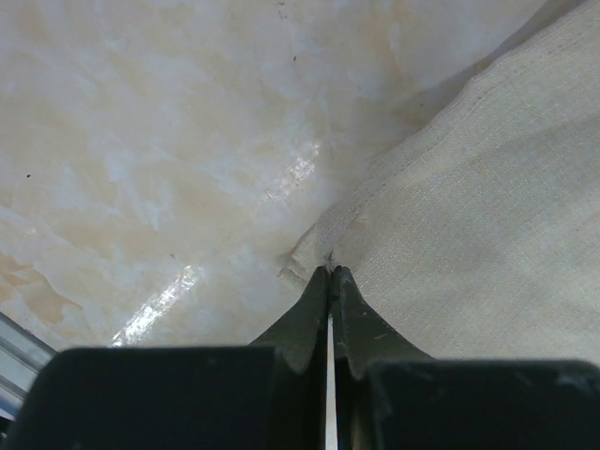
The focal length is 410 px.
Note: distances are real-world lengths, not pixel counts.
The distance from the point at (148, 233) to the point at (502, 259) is 17.0 centimeters.
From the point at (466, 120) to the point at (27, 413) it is 16.2 centimeters.
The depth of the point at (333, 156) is 17.6 centimeters.
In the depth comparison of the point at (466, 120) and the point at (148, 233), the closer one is the point at (466, 120).
